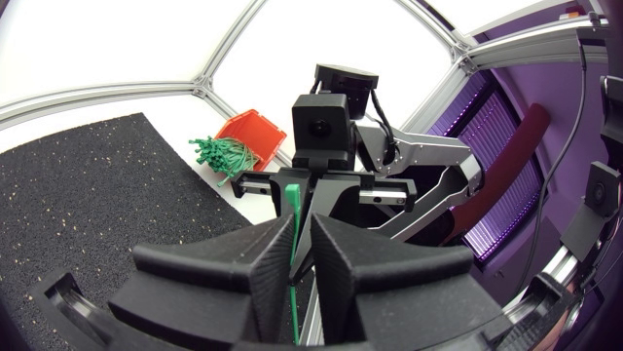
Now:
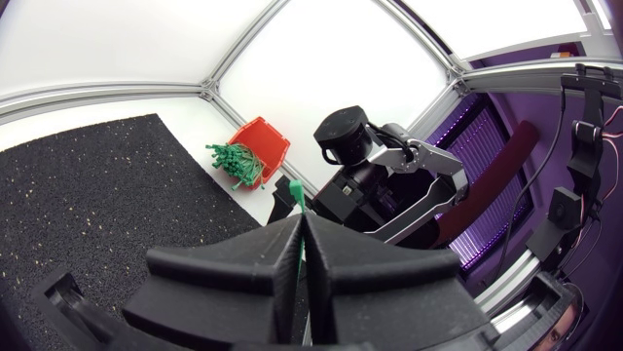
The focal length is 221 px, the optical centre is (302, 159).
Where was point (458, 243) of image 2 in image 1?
[474, 233]
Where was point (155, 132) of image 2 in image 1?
[139, 130]
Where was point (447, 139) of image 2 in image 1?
[457, 126]
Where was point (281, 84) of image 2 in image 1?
[275, 74]
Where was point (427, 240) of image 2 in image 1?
[441, 232]
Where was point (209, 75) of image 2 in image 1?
[201, 72]
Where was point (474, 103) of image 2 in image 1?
[482, 88]
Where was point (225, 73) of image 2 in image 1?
[217, 69]
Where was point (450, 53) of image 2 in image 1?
[452, 29]
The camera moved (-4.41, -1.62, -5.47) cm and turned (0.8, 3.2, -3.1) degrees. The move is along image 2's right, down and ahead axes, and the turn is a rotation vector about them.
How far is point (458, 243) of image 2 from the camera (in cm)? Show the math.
Same point in image 1: (474, 233)
Lens distortion: too large to triangulate
Depth ~ 254.8 cm
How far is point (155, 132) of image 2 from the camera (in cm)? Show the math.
Same point in image 1: (139, 130)
Lens distortion: too large to triangulate
Depth ~ 44.5 cm
